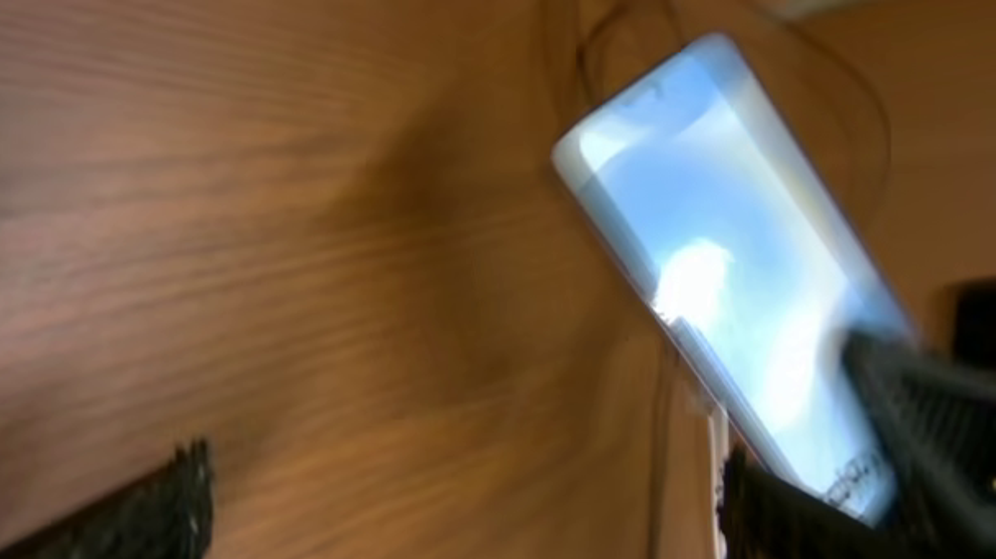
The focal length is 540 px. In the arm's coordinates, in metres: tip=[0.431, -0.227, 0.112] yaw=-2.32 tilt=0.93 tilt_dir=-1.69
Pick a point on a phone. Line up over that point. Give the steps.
Phone: at (691, 179)
Spot straight below the gripper: (203, 402)
Gap right in the image ~ 0.085 m
Gap up in the image ~ 0.071 m
Image right, in the arm's axes = (cos(yaw), sin(yaw)) = (cos(-2.32), sin(-2.32)) = (-0.681, -0.732)
Image up, in the arm's axes = (-sin(yaw), cos(yaw)) = (0.732, -0.681)
Move = gap right * image right + gap up * image up = 0.085 * (-0.681, -0.732) + 0.071 * (0.732, -0.681) = (-0.006, -0.111) m
Target = tip + move = (0.431, -0.227) + (-0.006, -0.111) = (0.425, -0.338) m
Distance to move = sqrt((-0.006)**2 + (-0.111)**2) = 0.111 m
Already lined up (within 0.02 m)? 0.111 >= 0.02, so no
